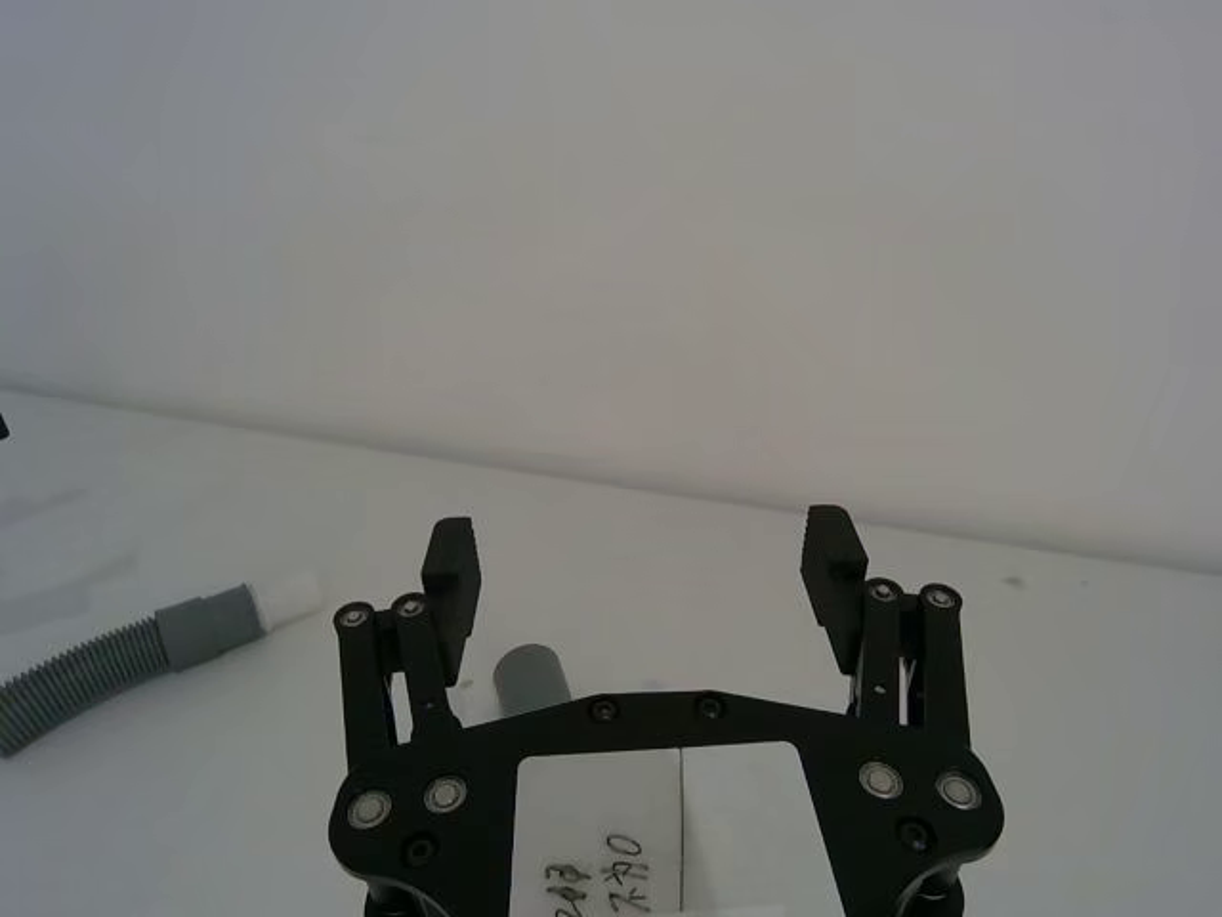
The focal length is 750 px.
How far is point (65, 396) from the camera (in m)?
0.501
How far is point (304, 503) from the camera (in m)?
0.417
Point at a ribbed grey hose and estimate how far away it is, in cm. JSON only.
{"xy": [77, 669], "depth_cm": 29.0}
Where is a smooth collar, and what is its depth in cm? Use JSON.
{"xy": [209, 629], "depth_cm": 30.6}
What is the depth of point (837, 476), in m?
0.430
